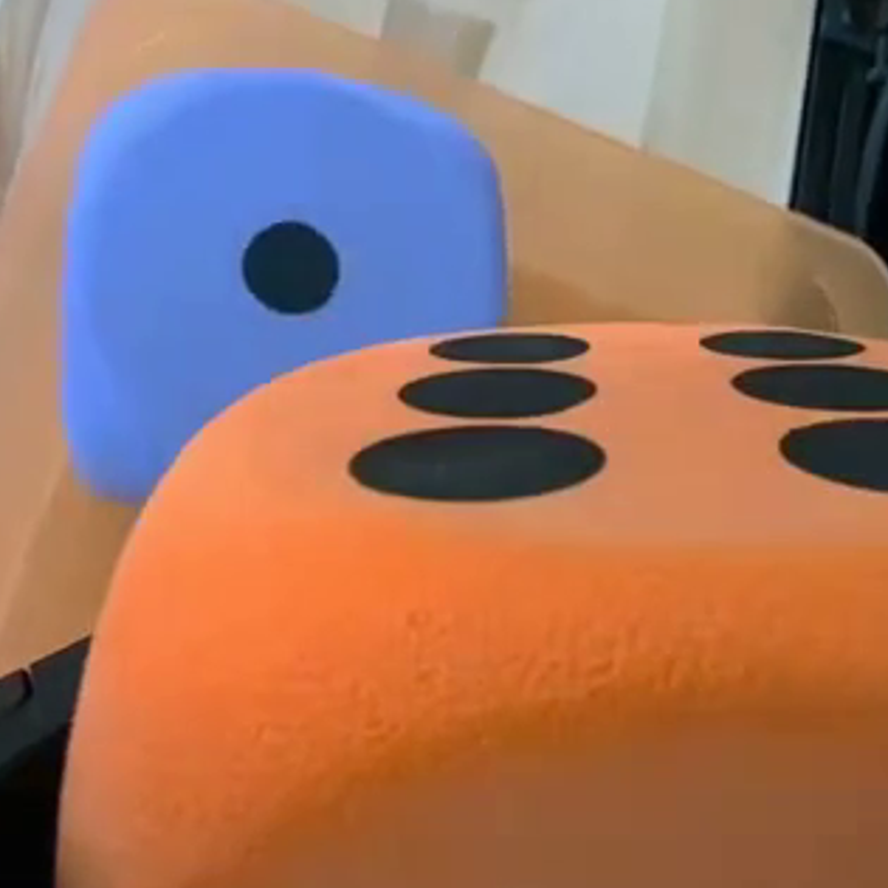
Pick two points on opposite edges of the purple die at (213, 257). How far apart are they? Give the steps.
Physical size: about 8.6 cm
Edges: (65, 331), (467, 132)
Size in the image = sqrt((467 - 65)^2 + (331 - 132)^2) = 449 px
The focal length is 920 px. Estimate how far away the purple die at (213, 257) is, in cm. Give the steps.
Depth = focal length * physical size / size in the image = 920 * 8.6 / 449 = 17.6 cm
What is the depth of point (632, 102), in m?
0.294
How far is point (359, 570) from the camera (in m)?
0.063
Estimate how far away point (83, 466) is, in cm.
16.5
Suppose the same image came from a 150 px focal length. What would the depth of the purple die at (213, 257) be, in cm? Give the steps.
Depth = focal length * physical size / size in the image = 150 * 8.6 / 449 = 2.9 cm
